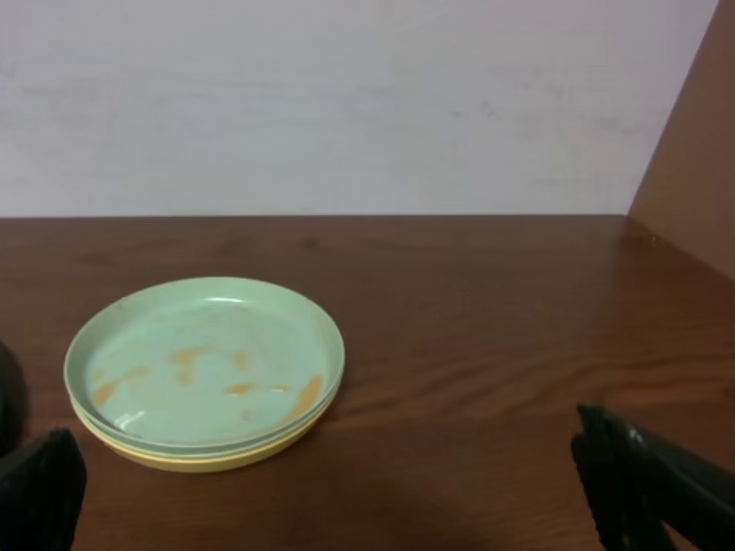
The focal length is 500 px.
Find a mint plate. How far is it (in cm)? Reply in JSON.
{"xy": [208, 359], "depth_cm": 35.7}
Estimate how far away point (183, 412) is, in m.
0.316
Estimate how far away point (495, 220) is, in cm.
65.3
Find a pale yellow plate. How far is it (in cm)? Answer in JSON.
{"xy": [189, 463], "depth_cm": 27.7}
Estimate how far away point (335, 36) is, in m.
0.527
